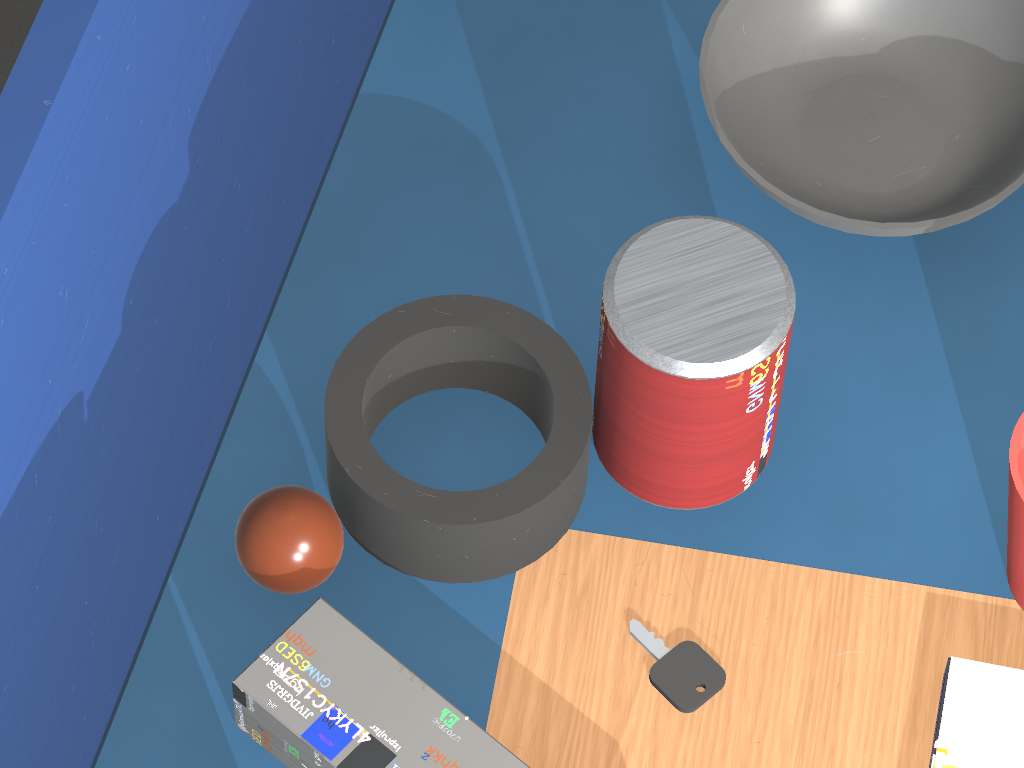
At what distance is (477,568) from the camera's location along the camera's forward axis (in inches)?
57.17

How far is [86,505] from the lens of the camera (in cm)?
158.7

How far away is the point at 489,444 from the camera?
4.905 ft

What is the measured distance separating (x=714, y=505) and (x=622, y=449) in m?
0.049

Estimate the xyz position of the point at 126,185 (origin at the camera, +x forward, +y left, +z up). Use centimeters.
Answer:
(151.1, 15.8, 8.2)

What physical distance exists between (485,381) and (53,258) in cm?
18.8

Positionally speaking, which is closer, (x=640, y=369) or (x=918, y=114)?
(x=640, y=369)

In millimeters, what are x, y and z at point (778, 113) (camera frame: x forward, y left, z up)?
(1578, -114, 116)

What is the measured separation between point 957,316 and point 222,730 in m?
0.356

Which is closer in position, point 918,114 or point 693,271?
point 693,271

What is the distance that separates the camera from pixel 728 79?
1.562 metres

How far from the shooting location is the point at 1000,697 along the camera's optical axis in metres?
1.422

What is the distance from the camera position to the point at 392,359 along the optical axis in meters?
1.469

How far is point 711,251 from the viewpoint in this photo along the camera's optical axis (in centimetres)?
141.4

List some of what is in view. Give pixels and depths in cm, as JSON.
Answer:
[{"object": "bowl", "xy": [871, 107], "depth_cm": 158.1}, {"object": "ball", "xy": [289, 539], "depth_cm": 142.4}]

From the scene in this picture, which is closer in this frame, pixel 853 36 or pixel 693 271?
pixel 693 271

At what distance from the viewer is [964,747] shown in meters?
1.411

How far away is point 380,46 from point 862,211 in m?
0.223
